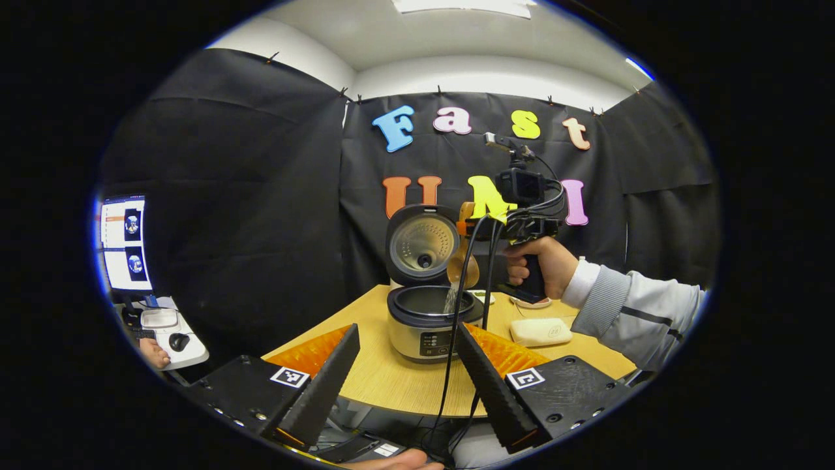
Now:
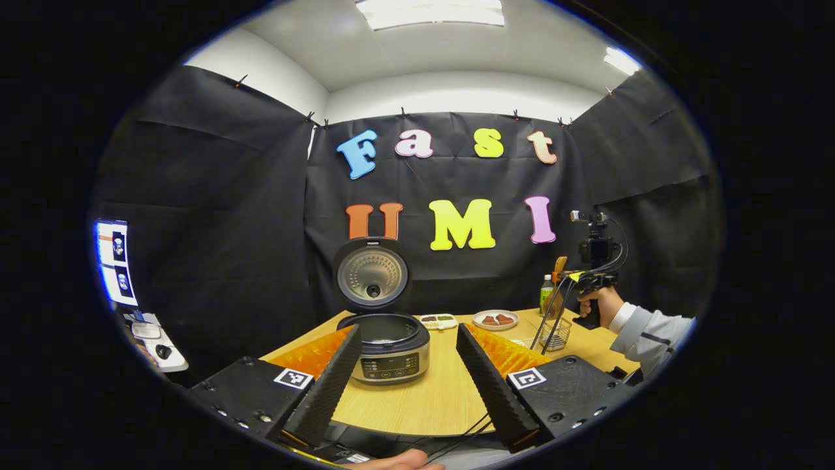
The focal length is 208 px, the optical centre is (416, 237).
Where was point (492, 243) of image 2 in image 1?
hidden
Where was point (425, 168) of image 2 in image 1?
[463, 144]
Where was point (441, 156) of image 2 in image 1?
[479, 134]
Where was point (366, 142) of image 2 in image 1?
[403, 117]
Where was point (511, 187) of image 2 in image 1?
[547, 168]
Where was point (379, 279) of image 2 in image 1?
[431, 248]
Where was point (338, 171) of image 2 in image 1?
[374, 144]
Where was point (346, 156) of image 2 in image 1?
[382, 129]
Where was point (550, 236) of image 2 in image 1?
[583, 219]
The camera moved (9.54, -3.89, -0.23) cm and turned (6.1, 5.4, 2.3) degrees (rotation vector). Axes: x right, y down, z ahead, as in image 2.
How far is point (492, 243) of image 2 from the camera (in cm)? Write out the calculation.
In image 1: hidden, so can't triangulate
Depth by eye ≈ 101.0 cm
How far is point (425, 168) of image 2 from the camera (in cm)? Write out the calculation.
In image 1: (463, 144)
Lens distortion: too large to triangulate
Depth by eye ≈ 107.8 cm
